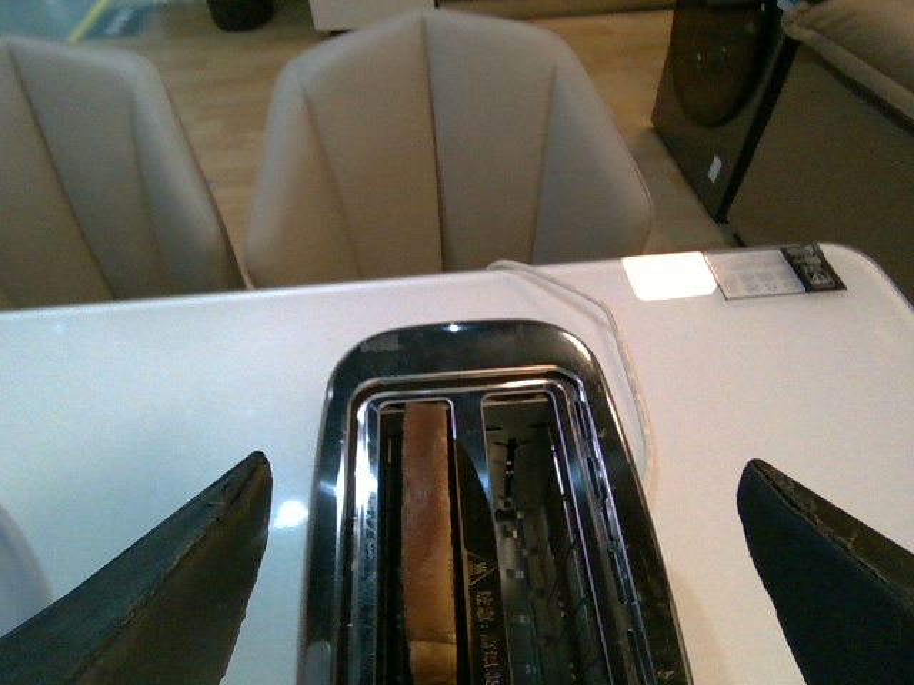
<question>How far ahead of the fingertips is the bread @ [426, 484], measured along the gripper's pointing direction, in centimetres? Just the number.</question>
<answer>9.7</answer>
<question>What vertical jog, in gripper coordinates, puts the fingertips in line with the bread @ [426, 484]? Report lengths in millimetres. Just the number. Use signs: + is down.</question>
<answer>94</answer>
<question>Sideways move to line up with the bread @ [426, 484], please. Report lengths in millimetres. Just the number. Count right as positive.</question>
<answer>-21</answer>
